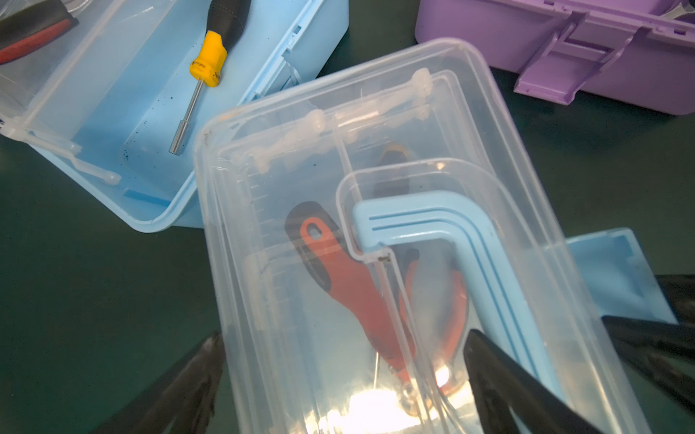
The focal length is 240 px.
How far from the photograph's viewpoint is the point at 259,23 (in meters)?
0.265

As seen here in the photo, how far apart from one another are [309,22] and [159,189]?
20.2 cm

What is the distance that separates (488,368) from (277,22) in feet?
1.068

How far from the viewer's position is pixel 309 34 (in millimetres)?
201

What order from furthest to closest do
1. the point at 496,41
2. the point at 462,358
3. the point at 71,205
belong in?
the point at 71,205 > the point at 496,41 > the point at 462,358

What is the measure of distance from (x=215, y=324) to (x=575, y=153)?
13.78 inches

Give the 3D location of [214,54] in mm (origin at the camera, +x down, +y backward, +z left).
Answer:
(-147, -242, 130)

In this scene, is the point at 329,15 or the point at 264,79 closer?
the point at 264,79

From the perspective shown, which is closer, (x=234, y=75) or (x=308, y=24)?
(x=308, y=24)

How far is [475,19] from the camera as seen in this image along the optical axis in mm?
196

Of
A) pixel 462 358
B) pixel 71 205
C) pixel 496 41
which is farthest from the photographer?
pixel 71 205

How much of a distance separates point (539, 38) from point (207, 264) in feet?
1.076

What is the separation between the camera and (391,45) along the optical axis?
249 millimetres

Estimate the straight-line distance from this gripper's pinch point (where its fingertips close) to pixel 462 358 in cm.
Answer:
11.5

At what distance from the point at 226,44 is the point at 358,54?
137 millimetres

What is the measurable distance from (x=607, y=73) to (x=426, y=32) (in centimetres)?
14.9

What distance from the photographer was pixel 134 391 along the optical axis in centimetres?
21.3

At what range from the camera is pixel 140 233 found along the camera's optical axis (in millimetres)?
237

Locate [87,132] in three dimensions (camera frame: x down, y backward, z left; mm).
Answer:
(-69, -228, 243)

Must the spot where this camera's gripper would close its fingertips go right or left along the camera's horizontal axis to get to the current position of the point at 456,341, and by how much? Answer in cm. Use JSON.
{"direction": "right", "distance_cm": 7.7}

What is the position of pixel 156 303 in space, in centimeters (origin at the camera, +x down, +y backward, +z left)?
(8.0, -22.4, 17.4)

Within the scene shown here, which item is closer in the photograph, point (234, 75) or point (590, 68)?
point (590, 68)

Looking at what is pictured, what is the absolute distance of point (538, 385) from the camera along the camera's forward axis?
6.7 cm

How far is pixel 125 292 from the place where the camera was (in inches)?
9.01

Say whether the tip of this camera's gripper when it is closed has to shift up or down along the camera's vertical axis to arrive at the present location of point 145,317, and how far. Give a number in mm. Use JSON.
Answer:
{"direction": "down", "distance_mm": 41}

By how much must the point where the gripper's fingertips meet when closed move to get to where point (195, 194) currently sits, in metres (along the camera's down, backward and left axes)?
(-0.062, -0.074, 0.104)

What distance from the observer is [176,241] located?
0.232 metres
